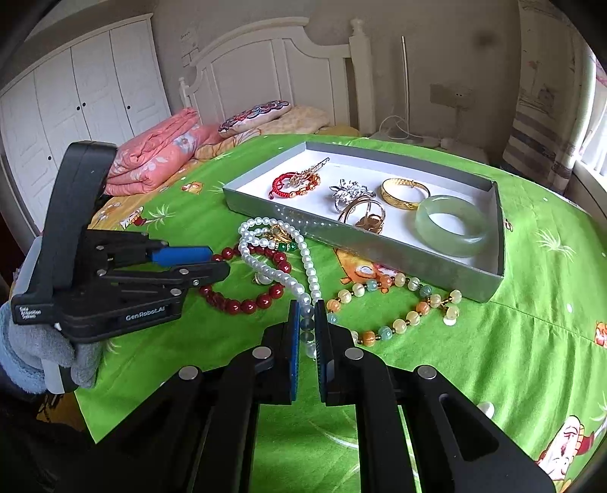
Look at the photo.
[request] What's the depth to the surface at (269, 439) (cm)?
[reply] 10.1
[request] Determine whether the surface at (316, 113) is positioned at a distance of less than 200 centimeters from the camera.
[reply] Yep.
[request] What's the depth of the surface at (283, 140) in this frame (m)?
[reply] 0.479
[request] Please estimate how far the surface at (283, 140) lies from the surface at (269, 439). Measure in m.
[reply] 0.519
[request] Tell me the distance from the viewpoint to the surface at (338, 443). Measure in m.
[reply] 0.096
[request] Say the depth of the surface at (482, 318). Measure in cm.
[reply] 13.2
